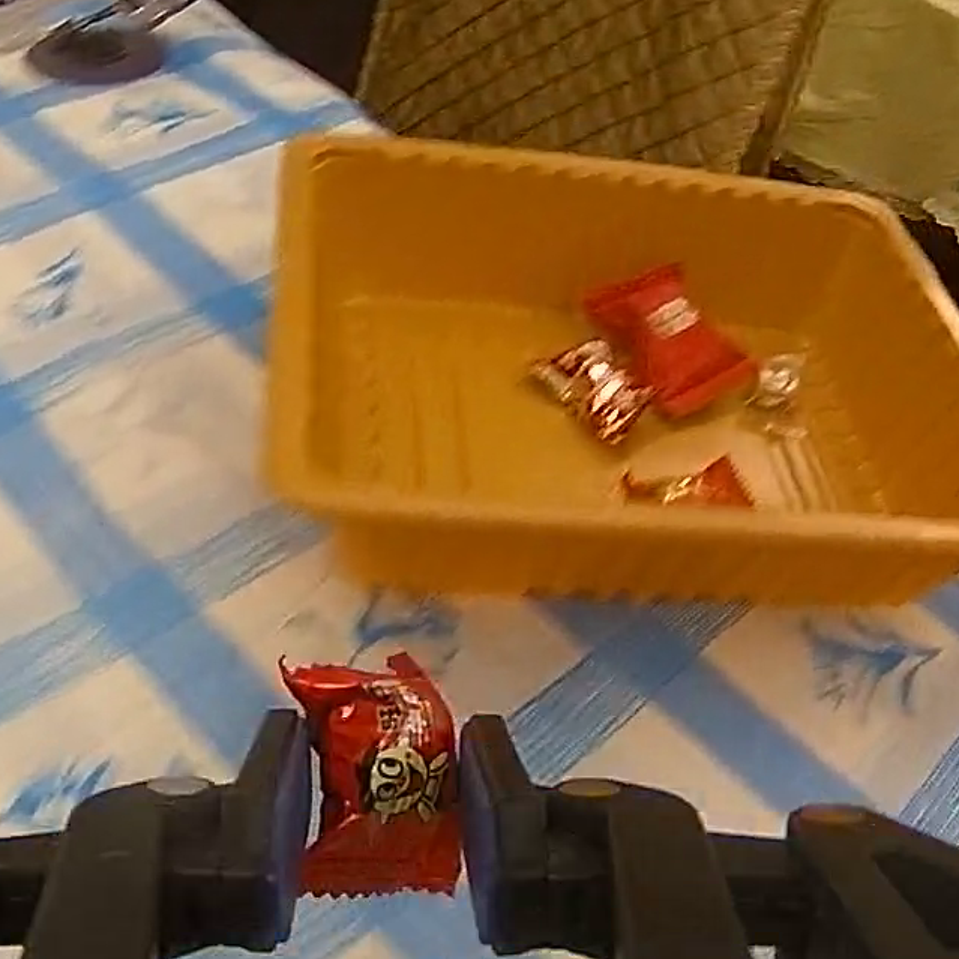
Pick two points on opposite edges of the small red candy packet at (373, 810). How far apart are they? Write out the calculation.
Real span ≈ 3.1 cm
Edges: (365, 672), (379, 893)
Span in pixels = √((379 − 365)² + (893 − 672)²) = 221 px
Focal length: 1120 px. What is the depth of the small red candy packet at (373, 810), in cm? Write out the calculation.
Distance from the camera = focal length × real span / span in pixels = 1120 × 3.1 / 221 = 15.7 cm
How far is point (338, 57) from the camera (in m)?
2.438
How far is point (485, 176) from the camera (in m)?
0.449
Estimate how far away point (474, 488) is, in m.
0.401
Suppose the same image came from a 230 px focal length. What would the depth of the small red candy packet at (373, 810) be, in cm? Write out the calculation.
Distance from the camera = focal length × real span / span in pixels = 230 × 3.1 / 221 = 3.2 cm
